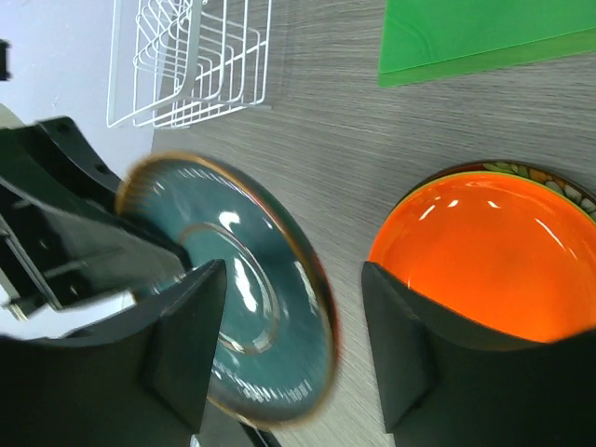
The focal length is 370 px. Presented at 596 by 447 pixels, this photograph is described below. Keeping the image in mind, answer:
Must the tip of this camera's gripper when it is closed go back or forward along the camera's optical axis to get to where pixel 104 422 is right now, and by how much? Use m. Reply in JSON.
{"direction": "back", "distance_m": 0.089}

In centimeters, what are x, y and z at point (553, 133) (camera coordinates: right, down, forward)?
(14.2, -5.0, 20.2)

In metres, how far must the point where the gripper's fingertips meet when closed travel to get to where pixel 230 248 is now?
0.029

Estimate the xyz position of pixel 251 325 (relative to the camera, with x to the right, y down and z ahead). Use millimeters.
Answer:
(-22, 47, 167)

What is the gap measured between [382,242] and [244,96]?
0.302 meters

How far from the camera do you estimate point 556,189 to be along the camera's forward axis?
0.184 m

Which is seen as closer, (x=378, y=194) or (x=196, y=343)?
(x=196, y=343)

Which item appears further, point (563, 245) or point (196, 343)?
point (563, 245)

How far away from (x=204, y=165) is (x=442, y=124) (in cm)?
18.3

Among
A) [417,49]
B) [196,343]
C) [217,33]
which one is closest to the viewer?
[196,343]

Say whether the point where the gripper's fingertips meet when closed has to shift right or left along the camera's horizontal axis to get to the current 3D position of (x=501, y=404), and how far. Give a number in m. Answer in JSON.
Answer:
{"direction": "right", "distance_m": 0.032}

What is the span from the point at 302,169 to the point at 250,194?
24.1 cm

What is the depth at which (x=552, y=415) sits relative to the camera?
42 mm

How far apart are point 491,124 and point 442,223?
6.9 centimetres

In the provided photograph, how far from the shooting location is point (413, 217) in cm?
24.1

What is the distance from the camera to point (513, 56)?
8.62 inches

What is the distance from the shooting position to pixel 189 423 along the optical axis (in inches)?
3.82

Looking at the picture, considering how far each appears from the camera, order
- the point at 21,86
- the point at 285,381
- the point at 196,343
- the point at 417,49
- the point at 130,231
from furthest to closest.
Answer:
the point at 21,86 > the point at 417,49 > the point at 130,231 > the point at 285,381 > the point at 196,343

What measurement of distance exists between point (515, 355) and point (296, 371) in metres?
0.124

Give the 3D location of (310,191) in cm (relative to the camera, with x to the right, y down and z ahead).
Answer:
(1.1, -3.1, 35.8)

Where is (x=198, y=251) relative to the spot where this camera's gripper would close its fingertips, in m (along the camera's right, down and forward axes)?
(-0.045, -0.004, 0.023)

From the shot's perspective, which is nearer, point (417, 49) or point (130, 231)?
point (130, 231)

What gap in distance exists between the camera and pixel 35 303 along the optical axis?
19.3 centimetres

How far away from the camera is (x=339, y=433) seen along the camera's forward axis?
1.037 ft

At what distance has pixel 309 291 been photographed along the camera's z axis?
13.5cm

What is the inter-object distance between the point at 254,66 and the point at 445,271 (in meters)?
0.343

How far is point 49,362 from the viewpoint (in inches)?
1.80
